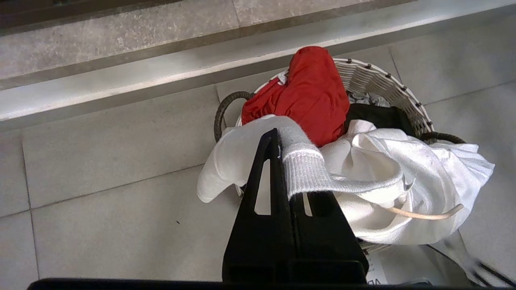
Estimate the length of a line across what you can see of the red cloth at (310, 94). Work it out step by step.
Real size ≈ 15.3 cm
Endpoints: (269, 81), (349, 106)
Size in pixels = √((349 − 269)² + (106 − 81)²) = 84 px
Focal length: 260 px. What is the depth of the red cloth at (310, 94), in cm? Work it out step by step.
Depth = focal length × real size ÷ size in pixels = 260 × 15.3 ÷ 84 = 47.4 cm
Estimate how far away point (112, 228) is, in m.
0.726
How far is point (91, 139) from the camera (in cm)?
77.4
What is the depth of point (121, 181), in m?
0.756
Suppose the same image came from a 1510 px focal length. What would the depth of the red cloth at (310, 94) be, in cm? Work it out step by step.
Depth = focal length × real size ÷ size in pixels = 1510 × 15.3 ÷ 84 = 275.0 cm
